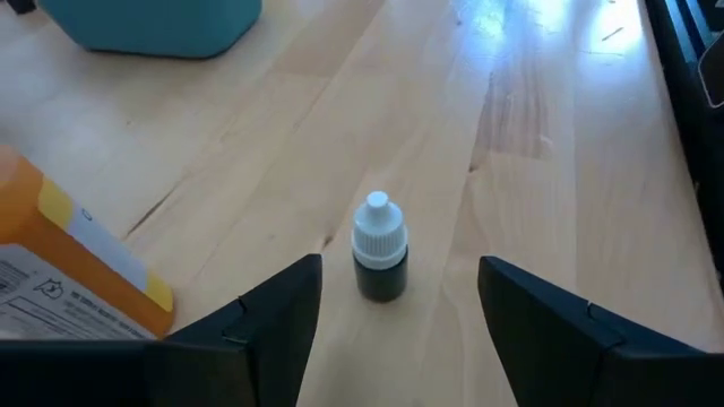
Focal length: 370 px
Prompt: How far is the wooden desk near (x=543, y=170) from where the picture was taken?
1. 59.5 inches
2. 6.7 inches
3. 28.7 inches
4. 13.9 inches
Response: 2.

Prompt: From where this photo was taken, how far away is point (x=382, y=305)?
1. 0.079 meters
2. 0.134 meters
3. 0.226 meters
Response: 2.

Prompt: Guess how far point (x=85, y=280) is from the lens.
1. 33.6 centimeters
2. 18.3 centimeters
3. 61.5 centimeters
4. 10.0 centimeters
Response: 4.

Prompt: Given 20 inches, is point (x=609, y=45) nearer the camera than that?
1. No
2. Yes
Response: 2.

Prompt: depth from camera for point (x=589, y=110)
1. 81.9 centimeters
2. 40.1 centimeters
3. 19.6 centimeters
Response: 3.

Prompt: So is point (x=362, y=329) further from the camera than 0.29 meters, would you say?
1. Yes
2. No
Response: 2.

